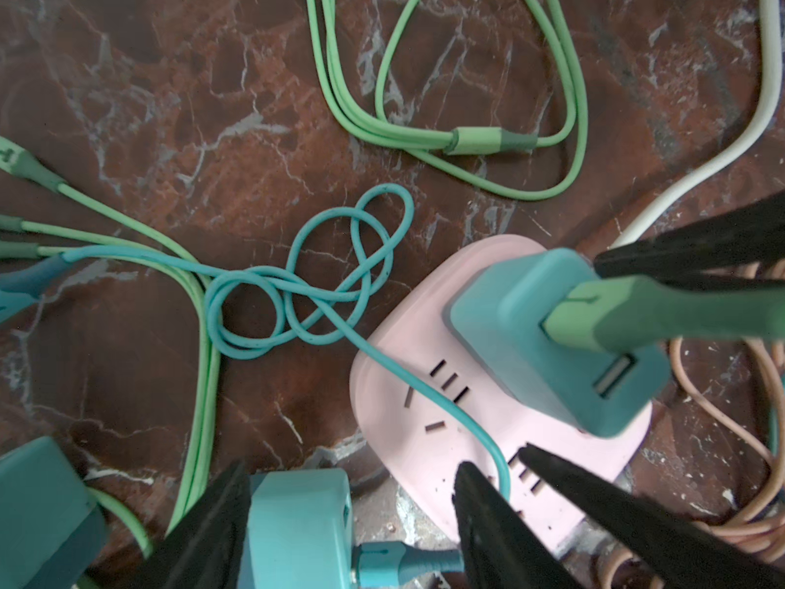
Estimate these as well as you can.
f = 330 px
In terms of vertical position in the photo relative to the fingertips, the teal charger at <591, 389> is further up.
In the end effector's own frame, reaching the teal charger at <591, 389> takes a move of 5.6 centimeters right, 3.5 centimeters up and 0.3 centimeters back.
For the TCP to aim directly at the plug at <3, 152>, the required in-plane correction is 13.9 centimeters left and 7.5 centimeters up.
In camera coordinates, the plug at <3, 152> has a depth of 13.3 centimeters.
